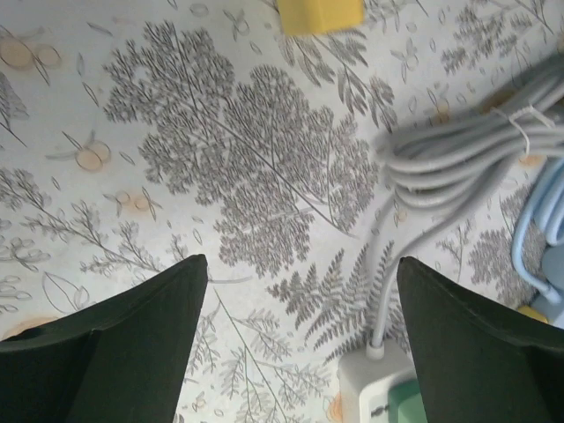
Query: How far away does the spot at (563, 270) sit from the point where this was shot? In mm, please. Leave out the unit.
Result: 292
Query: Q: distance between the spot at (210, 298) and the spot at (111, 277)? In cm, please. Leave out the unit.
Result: 5.4
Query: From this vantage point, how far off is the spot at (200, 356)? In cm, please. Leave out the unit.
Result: 23.3
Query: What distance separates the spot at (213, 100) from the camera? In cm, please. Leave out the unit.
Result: 18.5
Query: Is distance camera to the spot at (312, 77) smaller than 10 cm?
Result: no
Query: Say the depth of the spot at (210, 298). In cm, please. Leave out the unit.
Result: 22.2
